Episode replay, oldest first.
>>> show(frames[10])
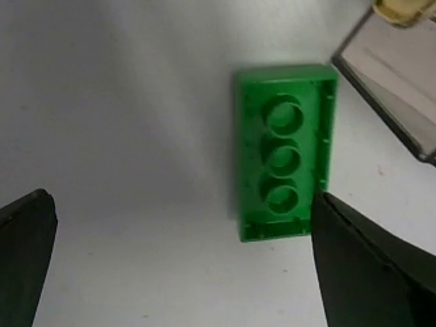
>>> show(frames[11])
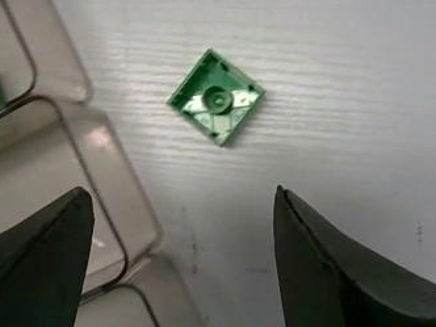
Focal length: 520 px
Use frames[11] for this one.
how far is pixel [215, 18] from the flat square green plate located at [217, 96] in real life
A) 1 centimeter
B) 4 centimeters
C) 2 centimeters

B

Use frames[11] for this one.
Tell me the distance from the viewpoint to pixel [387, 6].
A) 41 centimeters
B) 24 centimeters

B

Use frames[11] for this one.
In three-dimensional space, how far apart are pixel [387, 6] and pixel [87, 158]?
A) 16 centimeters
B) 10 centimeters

A

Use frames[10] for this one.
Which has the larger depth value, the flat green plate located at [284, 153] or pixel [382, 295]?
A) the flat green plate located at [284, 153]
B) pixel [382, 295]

A

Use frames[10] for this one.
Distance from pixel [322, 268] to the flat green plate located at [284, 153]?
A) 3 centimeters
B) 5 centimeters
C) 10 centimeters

B

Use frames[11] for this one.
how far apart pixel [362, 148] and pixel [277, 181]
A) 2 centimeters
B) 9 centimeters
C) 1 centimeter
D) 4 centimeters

D

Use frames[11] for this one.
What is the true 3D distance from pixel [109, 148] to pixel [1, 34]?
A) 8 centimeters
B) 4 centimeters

A

